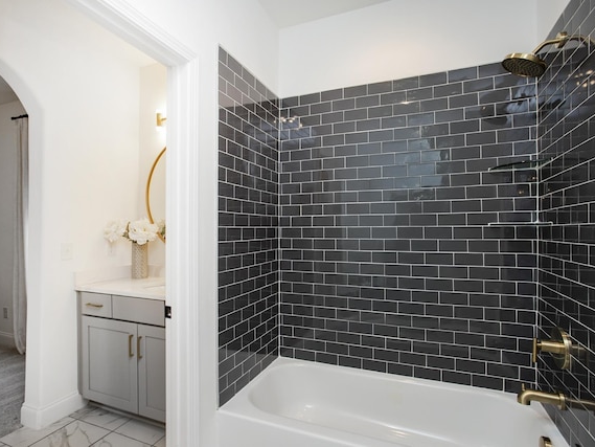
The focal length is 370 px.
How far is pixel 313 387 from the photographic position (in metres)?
2.33

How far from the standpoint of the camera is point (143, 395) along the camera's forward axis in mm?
2296

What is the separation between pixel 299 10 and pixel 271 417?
232 cm

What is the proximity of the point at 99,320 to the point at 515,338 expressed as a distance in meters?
2.55

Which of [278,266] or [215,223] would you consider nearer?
[215,223]

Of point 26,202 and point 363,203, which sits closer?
point 363,203

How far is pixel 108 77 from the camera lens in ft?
9.33

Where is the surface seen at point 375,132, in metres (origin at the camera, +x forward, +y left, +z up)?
(2.24, -0.47, 0.55)

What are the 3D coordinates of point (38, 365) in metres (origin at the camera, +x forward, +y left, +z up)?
(2.34, 1.68, -0.92)

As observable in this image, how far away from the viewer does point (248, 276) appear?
2.10 m

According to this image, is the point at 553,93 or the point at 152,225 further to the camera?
the point at 152,225

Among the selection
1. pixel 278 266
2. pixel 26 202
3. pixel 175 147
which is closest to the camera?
pixel 175 147

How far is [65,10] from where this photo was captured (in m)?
2.44

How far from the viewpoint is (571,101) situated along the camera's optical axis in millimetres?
1458

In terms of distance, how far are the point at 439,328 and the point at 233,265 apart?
48.1 inches

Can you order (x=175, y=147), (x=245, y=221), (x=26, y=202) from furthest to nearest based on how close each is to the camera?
(x=26, y=202), (x=245, y=221), (x=175, y=147)

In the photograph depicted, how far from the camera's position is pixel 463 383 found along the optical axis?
2077 mm

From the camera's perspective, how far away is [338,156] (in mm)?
2338

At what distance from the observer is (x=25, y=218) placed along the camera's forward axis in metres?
3.47

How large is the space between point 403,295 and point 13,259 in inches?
158

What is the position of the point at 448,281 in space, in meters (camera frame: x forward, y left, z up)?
(2.10, -0.85, -0.32)

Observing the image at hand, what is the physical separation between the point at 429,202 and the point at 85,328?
2.43 meters

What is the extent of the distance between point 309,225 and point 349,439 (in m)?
1.24
